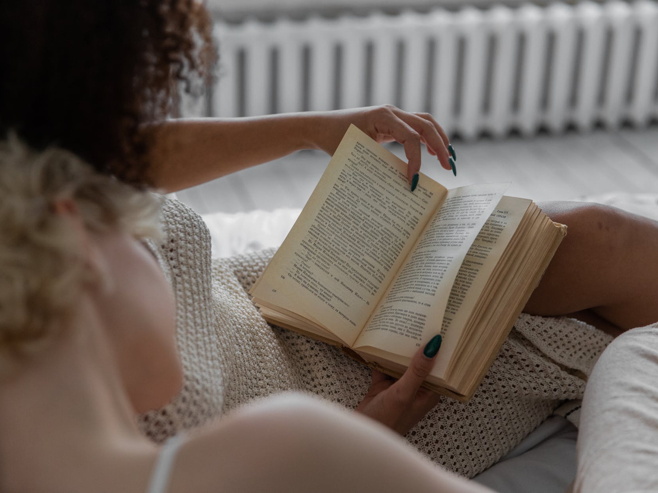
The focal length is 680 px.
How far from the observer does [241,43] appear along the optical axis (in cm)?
257

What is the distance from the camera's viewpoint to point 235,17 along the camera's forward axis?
2663 mm

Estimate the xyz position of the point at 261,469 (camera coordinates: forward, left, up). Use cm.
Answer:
(45, 4, -15)

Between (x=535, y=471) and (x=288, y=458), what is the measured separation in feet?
1.83

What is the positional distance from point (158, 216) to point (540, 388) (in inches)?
21.7

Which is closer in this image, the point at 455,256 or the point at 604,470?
the point at 604,470

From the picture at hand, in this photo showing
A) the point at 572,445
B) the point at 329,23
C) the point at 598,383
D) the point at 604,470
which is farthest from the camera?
the point at 329,23

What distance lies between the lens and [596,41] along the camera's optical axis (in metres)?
2.76

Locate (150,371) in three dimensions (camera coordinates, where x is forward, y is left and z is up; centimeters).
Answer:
(58, 15, -11)

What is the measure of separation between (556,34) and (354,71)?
0.83 metres

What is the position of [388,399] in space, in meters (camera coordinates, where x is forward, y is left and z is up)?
(0.81, -0.07, -0.18)

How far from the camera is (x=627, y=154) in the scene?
281 cm

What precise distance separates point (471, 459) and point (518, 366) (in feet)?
0.46

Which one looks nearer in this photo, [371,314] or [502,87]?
[371,314]

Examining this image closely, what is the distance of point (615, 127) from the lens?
118 inches

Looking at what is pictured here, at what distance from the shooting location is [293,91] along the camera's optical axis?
2697 millimetres

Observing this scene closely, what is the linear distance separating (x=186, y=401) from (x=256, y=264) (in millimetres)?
370

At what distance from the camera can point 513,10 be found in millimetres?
2772

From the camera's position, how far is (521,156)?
9.26ft

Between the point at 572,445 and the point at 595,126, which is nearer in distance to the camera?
the point at 572,445

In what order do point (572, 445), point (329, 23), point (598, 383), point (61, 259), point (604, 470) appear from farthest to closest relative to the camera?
point (329, 23), point (572, 445), point (598, 383), point (604, 470), point (61, 259)

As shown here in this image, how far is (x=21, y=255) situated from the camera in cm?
45

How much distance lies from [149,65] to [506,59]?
2447 mm
